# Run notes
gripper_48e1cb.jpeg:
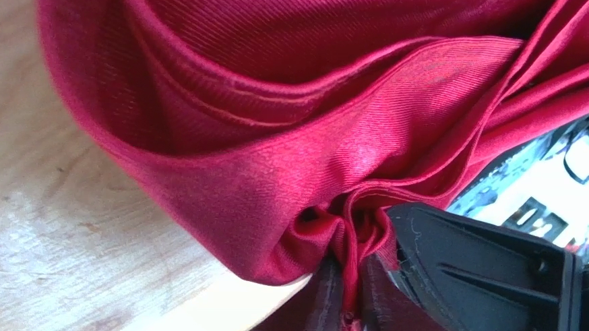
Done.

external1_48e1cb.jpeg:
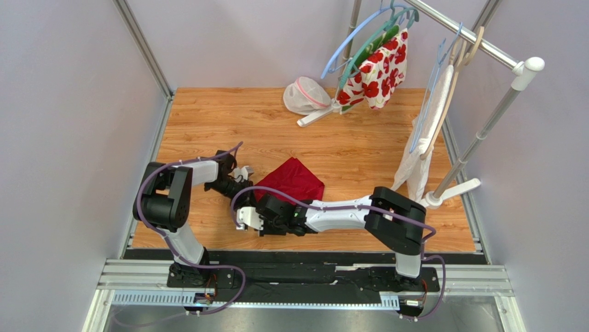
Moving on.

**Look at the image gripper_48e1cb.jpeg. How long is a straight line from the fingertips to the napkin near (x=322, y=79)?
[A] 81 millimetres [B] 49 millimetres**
[A] 81 millimetres

